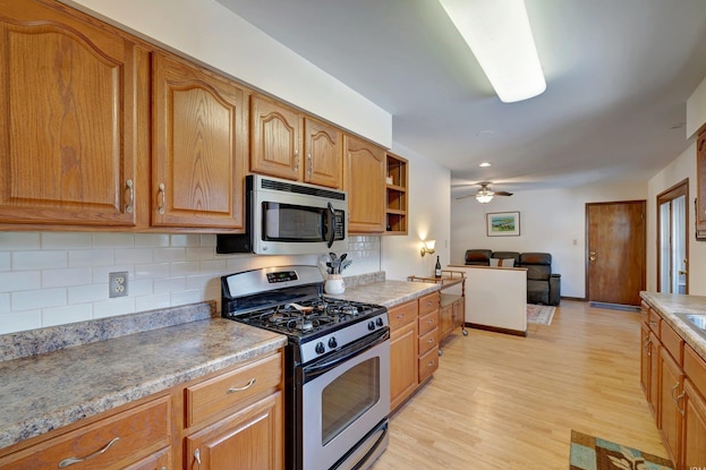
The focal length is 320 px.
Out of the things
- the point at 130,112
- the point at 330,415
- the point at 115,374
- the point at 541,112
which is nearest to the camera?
the point at 115,374

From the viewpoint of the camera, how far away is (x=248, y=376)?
1261 millimetres

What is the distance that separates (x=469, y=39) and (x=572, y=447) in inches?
99.3

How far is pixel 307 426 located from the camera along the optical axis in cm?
142

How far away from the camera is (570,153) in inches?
153

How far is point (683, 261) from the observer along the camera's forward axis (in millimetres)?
3942

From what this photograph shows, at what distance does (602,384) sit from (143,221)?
3.75 m

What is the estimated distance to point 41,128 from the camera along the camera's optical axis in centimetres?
102

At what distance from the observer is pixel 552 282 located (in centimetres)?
607

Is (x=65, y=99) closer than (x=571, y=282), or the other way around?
(x=65, y=99)

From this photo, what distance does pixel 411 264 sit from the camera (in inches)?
153

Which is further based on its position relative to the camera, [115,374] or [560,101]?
[560,101]

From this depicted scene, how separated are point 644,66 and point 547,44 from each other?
29.2 inches

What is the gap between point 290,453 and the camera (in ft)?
4.61

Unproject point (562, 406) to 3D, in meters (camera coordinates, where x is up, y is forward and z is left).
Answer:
(-1.37, 2.50, -1.67)

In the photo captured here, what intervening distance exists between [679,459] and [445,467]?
3.75ft

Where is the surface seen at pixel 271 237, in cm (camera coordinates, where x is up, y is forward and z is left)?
(-1, 168, 43)

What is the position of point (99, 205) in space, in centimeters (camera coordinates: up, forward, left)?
(11, 114, 91)

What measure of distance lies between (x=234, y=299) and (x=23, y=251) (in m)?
0.85

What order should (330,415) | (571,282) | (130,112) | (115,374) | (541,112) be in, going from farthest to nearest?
(571,282) → (541,112) → (330,415) → (130,112) → (115,374)

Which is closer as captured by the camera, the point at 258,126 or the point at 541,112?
the point at 258,126

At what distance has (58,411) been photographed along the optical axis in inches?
31.9

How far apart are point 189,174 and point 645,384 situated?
136 inches
